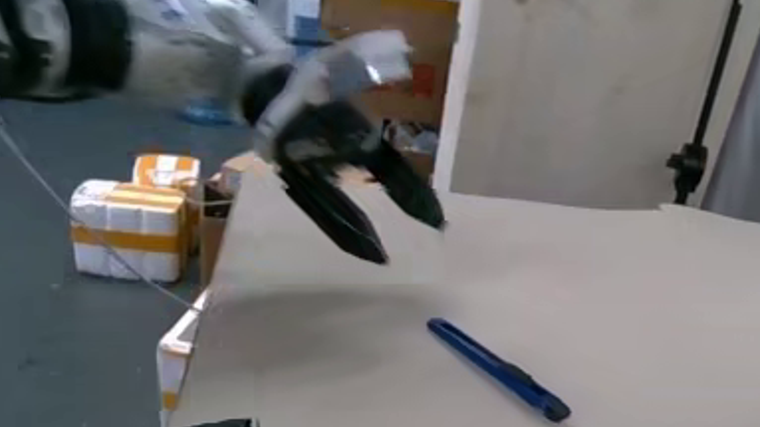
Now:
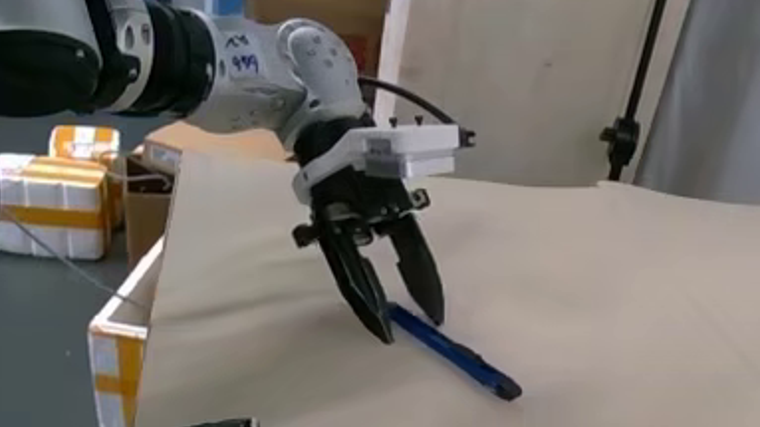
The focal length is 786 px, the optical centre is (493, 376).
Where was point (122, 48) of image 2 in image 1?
moved
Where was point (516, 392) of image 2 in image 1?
[565, 413]
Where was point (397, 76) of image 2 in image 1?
[463, 102]
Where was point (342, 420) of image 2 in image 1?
out of view
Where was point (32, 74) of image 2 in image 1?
moved
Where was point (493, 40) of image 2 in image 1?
[559, 66]
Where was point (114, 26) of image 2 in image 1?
moved
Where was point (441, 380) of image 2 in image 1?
[488, 399]
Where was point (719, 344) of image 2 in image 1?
out of view
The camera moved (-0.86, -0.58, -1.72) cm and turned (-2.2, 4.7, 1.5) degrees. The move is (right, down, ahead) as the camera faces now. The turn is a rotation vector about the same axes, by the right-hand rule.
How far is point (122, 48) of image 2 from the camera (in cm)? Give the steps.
In image 1: it moved, so can't triangulate
Depth by eye ≈ 36.0 cm
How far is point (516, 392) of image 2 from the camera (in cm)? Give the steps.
In image 1: (565, 413)
Lens distortion: small
Corrected for the turn = (565, 413) rotated by (2.2, -4.7, -1.5) degrees = (501, 382)
Shift in x = 501 − 516 = -15 px
Pixels from centre = 501 − 493 = 8 px
Depth = (focal length × move right − pixels from centre × move ahead) / shift = (786 × (-0.86) − 8 × (-1.72)) / (-15) = (-675.96 − (-13.76)) / (-15) = -662.2 / (-15) = 44.1 cm
